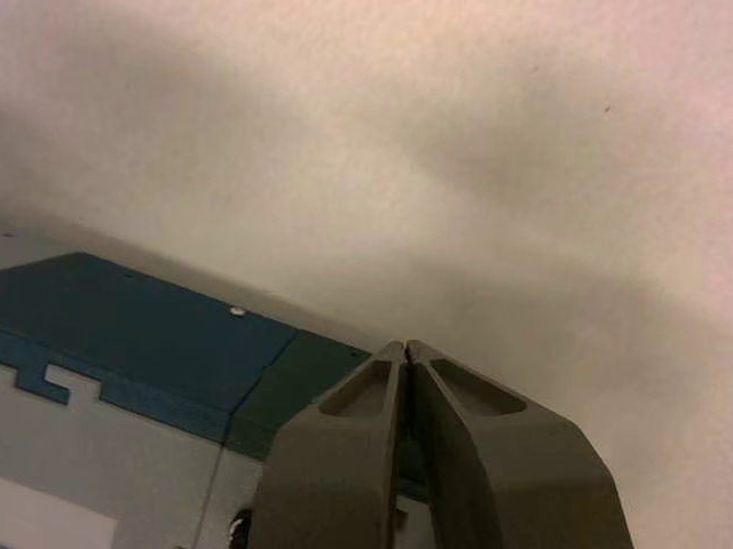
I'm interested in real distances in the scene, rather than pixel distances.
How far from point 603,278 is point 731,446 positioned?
90mm

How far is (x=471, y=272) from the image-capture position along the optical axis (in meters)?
0.201

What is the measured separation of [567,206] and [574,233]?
1.1cm

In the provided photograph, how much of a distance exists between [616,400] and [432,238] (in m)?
0.103

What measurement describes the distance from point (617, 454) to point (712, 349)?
58 millimetres

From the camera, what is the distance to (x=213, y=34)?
0.656ft

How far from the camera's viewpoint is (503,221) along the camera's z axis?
0.195 metres

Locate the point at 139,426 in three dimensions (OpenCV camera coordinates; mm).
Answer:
(-64, 43, 138)

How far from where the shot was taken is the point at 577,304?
0.197 metres

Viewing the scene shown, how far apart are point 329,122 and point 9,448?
0.507ft

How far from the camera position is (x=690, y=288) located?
7.44 inches

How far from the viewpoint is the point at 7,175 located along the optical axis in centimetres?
22.6

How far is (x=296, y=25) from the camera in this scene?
0.637 feet

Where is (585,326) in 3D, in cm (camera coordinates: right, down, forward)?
(9.0, 2.1, 19.7)

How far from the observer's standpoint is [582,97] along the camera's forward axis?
183 millimetres

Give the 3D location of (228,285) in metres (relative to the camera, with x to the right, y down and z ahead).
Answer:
(-0.061, 0.005, 0.218)

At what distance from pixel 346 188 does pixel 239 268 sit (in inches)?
2.34

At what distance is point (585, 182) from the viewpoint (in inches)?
7.40
